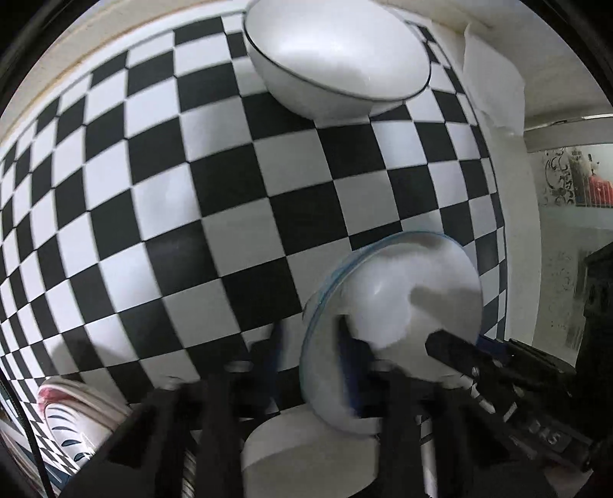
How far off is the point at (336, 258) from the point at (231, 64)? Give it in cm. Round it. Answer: That's roughly 16 centimeters.
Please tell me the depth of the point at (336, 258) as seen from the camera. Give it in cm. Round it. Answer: 14 centimeters.
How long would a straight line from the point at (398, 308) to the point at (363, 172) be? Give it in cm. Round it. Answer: Straight line: 9 centimeters.
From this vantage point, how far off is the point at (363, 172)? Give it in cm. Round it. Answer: The point at (363, 172) sits about 14 centimeters away.
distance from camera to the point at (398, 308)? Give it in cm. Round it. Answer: Looks like 15 centimeters.
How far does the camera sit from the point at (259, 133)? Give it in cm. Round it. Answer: Maybe 13 centimeters.
